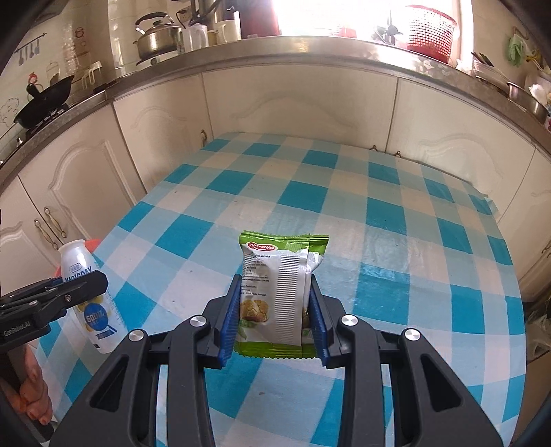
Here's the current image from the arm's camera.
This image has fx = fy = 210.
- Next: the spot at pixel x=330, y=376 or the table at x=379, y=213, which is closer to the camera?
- The spot at pixel x=330, y=376
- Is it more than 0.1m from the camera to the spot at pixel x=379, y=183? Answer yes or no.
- Yes
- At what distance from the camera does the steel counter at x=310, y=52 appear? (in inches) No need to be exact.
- 10in
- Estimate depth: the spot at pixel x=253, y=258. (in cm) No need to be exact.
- 11cm
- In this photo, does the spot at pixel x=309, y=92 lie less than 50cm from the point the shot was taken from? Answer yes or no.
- Yes
